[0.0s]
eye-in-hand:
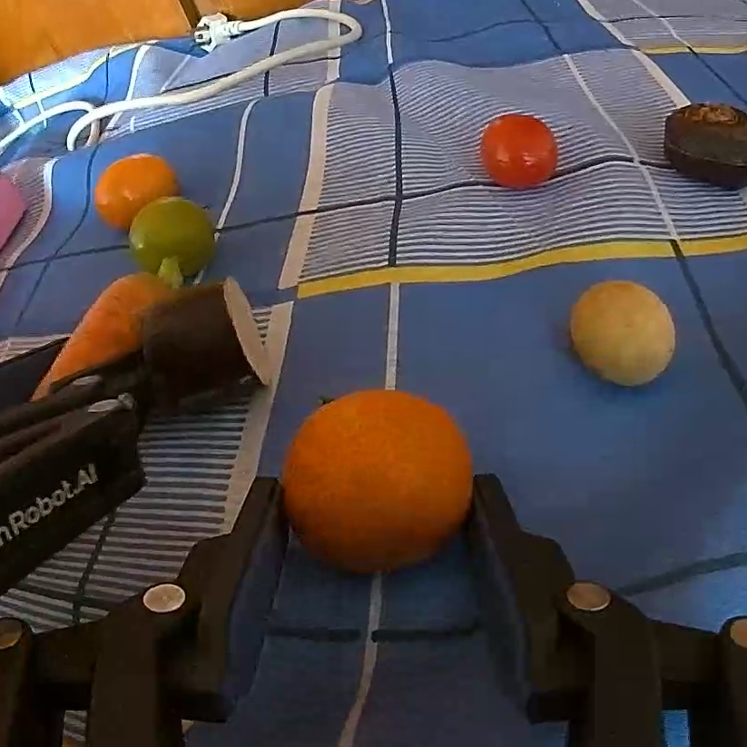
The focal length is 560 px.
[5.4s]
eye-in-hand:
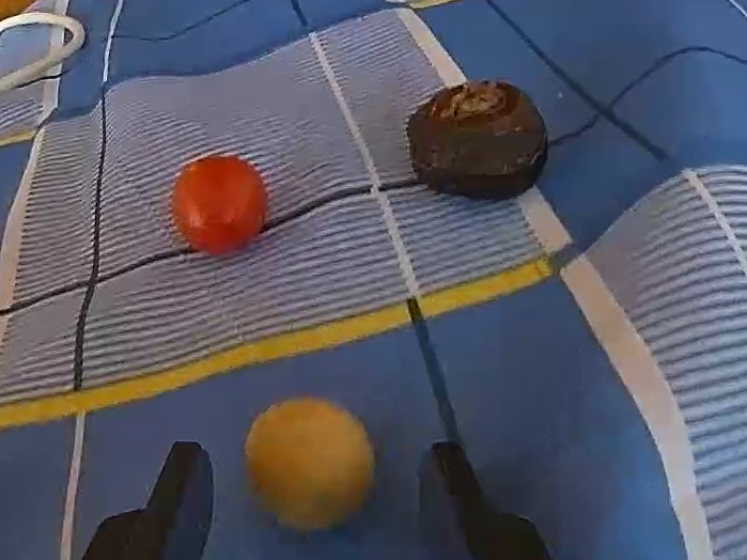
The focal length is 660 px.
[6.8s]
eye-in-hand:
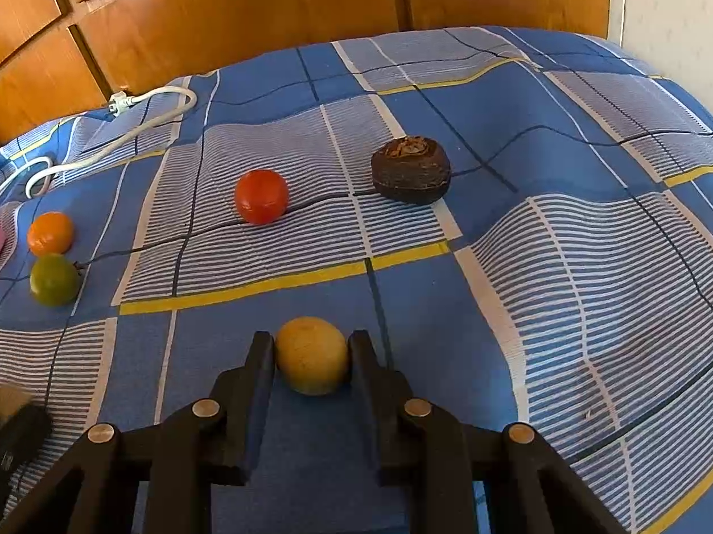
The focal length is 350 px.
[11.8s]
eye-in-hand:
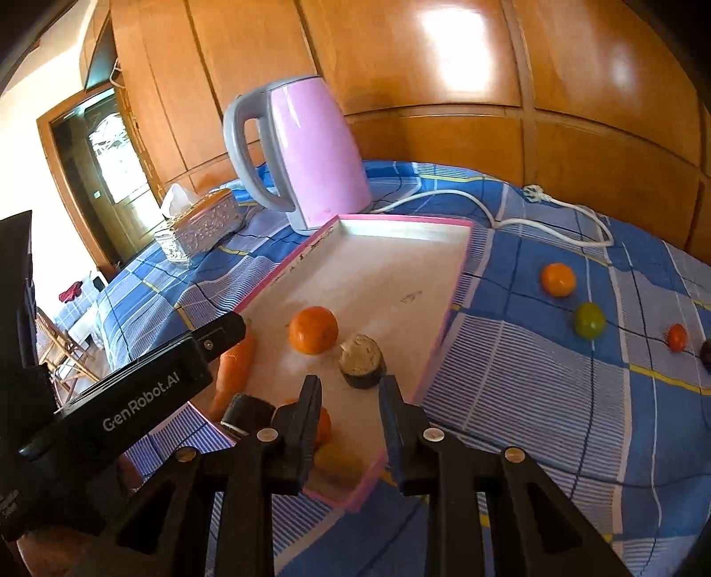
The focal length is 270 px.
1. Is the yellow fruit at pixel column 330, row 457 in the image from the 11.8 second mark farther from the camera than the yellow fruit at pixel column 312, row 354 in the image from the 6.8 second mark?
Yep
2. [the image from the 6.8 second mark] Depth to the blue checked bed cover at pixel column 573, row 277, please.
~4.4 inches
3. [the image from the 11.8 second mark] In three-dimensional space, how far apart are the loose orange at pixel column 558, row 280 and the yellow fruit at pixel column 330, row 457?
~9.9 inches
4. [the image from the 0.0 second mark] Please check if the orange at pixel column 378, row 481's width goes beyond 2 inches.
Nope
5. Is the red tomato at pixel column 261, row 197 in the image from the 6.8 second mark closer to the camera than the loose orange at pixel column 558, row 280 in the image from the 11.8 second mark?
Yep
